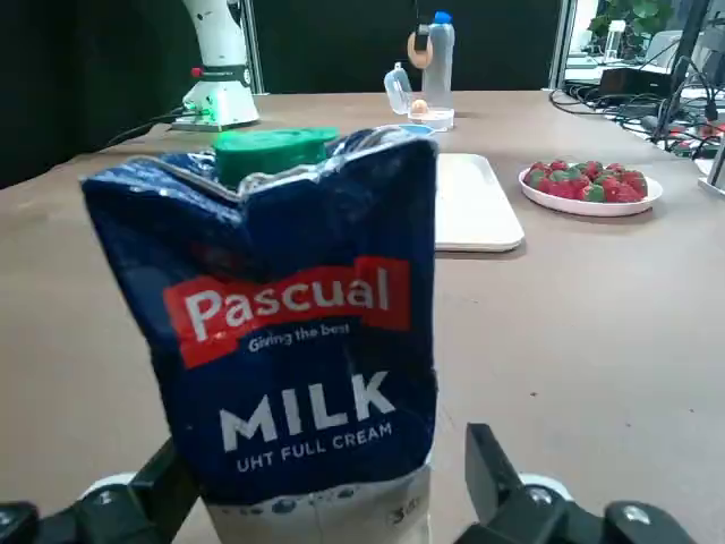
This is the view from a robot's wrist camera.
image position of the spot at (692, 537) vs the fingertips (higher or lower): lower
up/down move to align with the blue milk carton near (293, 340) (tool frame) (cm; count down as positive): -4.6
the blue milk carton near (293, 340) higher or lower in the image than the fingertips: higher
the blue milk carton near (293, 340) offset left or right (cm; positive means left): 0.7
